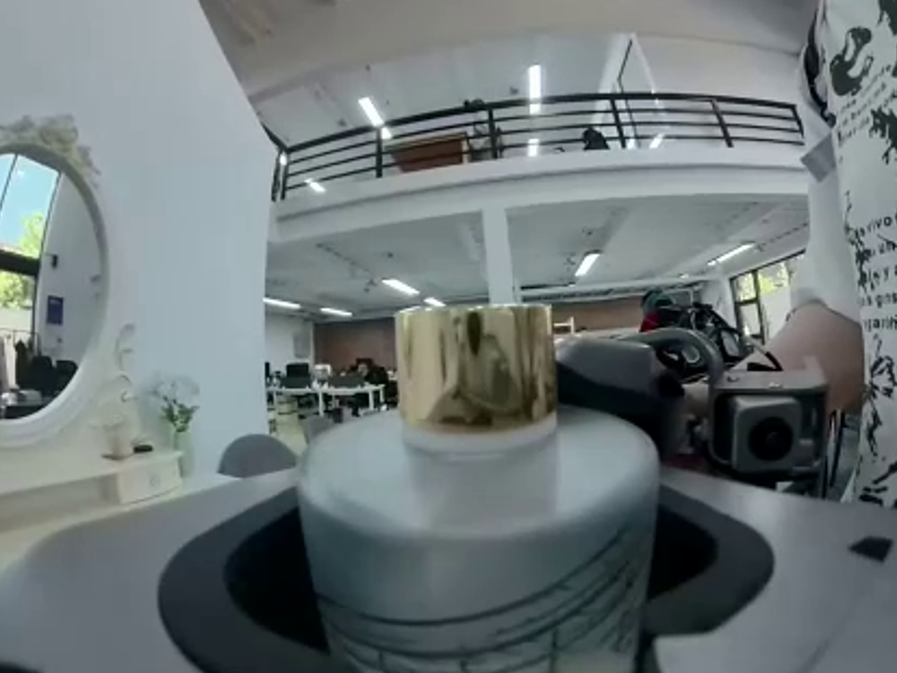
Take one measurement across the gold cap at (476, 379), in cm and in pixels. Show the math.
True size ≈ 2.7 cm
Edge pixels: (473, 306), (479, 432)
Apparent size = √((479 − 473)² + (432 − 306)²) = 126 px
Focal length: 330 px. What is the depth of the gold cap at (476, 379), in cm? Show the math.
Depth = focal length × true size ÷ apparent size = 330 × 2.7 ÷ 126 = 7.1 cm
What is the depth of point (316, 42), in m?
3.48
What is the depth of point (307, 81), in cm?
371.2
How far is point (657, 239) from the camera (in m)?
4.04
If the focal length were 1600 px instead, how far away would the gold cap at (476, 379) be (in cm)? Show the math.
Depth = focal length × true size ÷ apparent size = 1600 × 2.7 ÷ 126 = 34.3 cm
